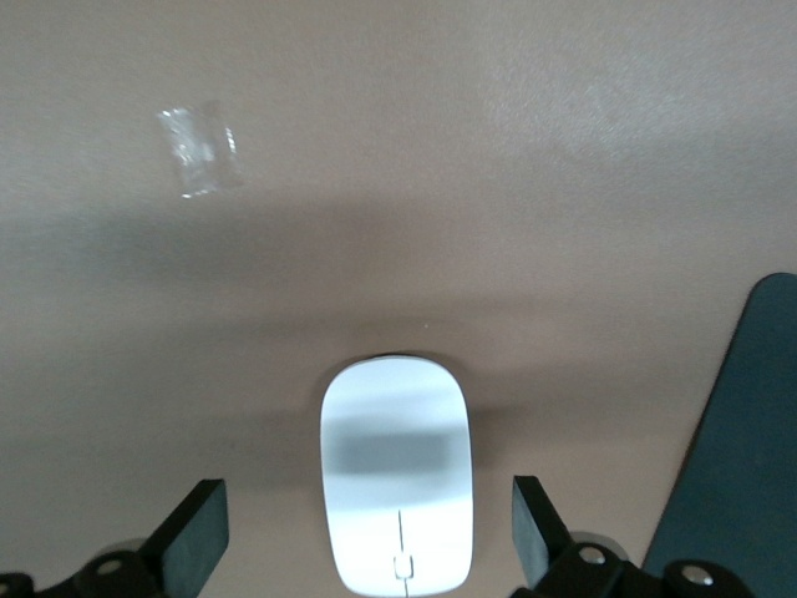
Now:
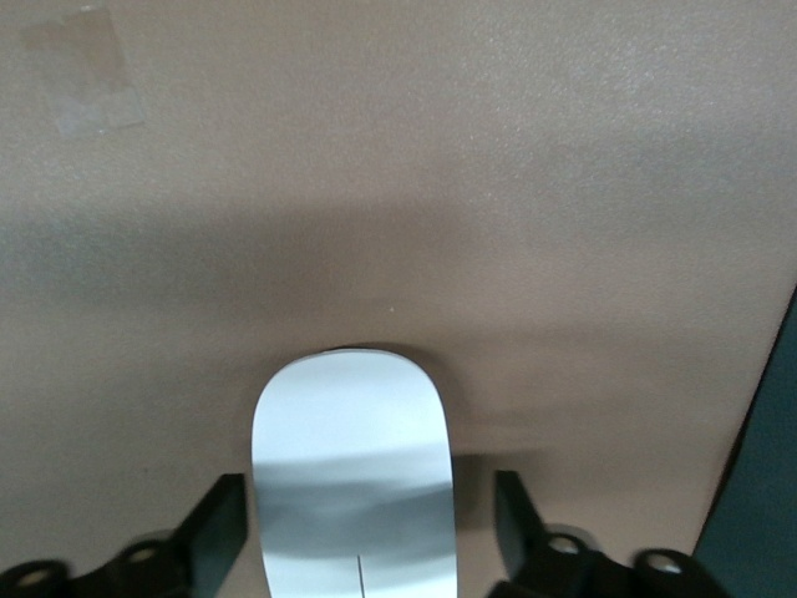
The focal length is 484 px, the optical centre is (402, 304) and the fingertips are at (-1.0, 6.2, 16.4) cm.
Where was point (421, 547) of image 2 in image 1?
[445, 475]
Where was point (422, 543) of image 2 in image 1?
[445, 473]
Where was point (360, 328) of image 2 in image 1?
[401, 338]
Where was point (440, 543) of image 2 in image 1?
[459, 475]
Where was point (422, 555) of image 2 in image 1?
[446, 480]
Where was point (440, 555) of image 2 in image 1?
[459, 481]
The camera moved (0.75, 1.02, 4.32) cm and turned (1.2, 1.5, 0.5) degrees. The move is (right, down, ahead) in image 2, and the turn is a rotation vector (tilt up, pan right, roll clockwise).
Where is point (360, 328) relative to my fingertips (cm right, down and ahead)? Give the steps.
Same point in image 1: (401, 338)
Lens distortion: small
Without the rotation = (401, 338) rotated by (-1.2, -1.5, -0.5) degrees = (389, 348)
Disparity in x = 389 − 360 = 29 px
Pixels from centre = 389 − 402 = -13 px
Depth = (focal length × move right − pixels from centre × move ahead) / disparity = (484 × 0.75 − (-13) × 4.32) / 29 = (363 − (-56.16)) / 29 = 419.16 / 29 = 14.5 cm
Right of the camera = (x − centre x) × depth / focal length = (360 − 402) × 14.5 / 484 = -1.3 cm
Down from the camera = (y − centre y) × depth / focal length = (328 − 304) × 14.5 / 484 = 0.7 cm
Offset = (right, down, depth) − fingertips = (-1.3, 0.7, 14.5) − (-1.0, 6.2, 16.4) = (-0.3, -5.5, -1.9) cm
Between the fingers? no
